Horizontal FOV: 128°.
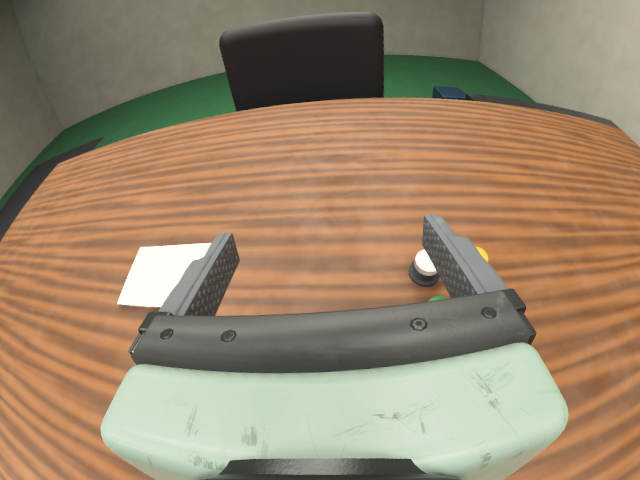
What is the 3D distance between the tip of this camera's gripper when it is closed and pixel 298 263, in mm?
183

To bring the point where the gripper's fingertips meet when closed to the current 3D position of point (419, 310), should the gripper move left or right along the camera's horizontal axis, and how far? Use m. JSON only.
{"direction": "right", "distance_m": 0.022}

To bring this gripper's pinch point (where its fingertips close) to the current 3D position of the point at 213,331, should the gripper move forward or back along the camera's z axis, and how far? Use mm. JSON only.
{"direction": "back", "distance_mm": 90}

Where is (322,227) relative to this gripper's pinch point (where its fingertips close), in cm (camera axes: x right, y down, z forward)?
(-0.2, -1.6, 21.2)

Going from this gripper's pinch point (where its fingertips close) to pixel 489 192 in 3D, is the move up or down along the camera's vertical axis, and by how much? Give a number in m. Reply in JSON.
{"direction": "up", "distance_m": 0.074}

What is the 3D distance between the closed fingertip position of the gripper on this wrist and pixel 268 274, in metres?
0.189

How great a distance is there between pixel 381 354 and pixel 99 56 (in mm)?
6486

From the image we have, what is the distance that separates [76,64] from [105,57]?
0.842 m

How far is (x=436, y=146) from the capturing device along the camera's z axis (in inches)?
19.01

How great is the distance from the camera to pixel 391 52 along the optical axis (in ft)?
12.820

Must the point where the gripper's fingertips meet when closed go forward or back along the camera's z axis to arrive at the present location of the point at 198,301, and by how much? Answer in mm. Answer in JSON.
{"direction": "back", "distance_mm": 51}

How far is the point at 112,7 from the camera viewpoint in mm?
2826

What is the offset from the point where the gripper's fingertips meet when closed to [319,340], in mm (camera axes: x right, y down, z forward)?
(-5, 26, -96)

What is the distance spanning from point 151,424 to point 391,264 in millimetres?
307

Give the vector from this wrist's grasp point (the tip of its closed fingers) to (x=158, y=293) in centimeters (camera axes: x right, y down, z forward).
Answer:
(-21.3, 7.0, 15.9)

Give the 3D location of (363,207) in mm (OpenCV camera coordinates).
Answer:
(61, -45, 393)

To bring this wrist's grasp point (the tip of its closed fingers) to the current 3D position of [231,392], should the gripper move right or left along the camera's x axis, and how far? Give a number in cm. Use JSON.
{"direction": "left", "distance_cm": 2.4}

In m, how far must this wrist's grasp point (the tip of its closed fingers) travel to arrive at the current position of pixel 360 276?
0.168

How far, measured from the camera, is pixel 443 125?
1.759ft

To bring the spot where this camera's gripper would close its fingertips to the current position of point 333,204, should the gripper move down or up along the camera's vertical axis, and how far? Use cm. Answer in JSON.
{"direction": "up", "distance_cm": 4.9}
